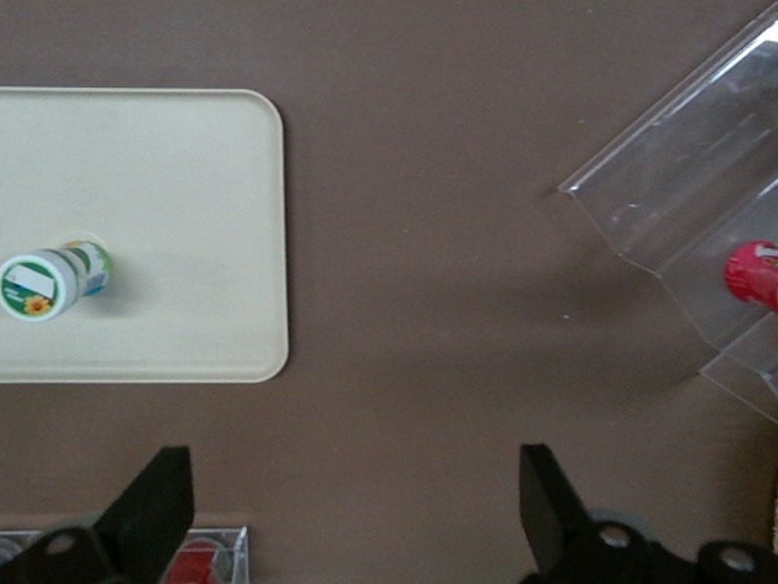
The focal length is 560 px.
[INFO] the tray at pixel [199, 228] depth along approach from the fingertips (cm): 36.6
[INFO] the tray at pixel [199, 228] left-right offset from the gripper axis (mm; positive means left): +170
